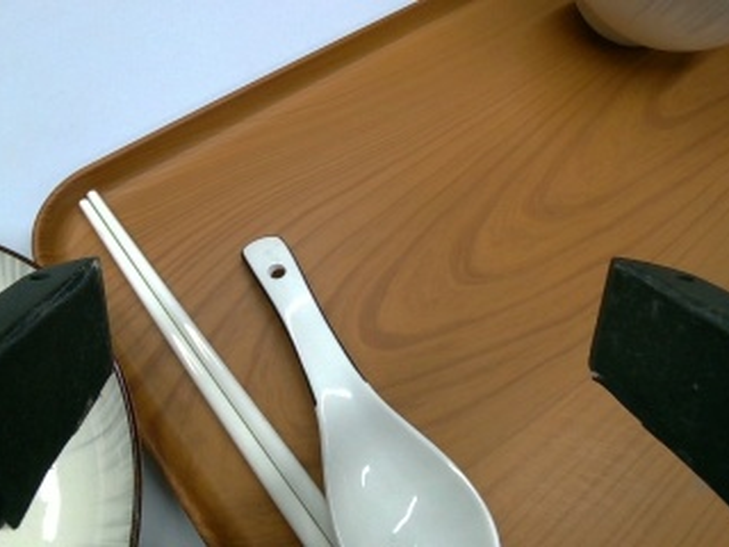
In camera coordinates, the point at (420, 26) has a depth of 265 mm.
The depth of the point at (440, 194) is 215 mm.
Looking through the camera, the point at (586, 213) is about 222 mm away.
As far as I can tell, the point at (479, 256) is 204 mm from the camera.
The camera's distance to the point at (552, 251) comes out to 210 mm.
From where the picture was taken, the point at (714, 213) is about 233 mm away.
As far as I can tell, the point at (171, 110) is 222 mm from the camera.
Measured point to point, the point at (440, 194) and the point at (420, 26) are 110 mm apart.
